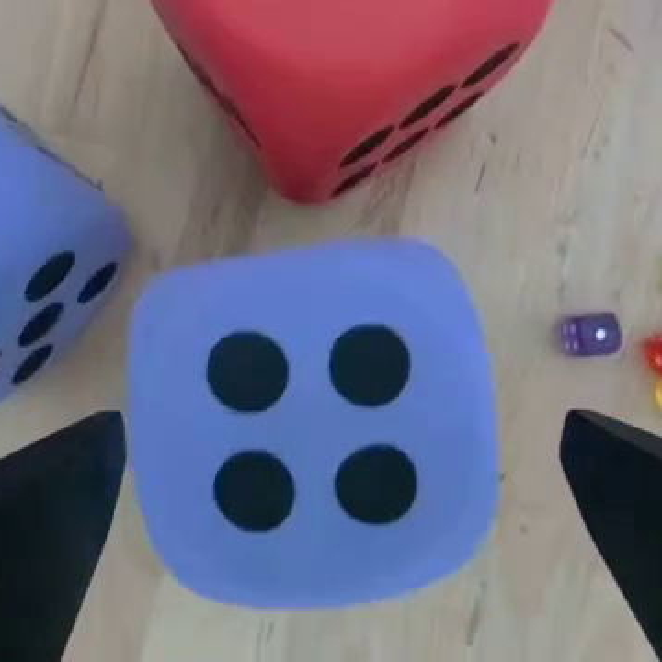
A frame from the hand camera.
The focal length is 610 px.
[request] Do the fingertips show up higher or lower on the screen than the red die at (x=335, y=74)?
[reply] Lower
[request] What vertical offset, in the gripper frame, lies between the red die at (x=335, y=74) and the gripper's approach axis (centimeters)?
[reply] 6.3cm up
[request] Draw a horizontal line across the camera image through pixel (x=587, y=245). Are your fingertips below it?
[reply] Yes
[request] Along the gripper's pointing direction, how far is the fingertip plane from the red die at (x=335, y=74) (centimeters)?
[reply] About 4.2cm
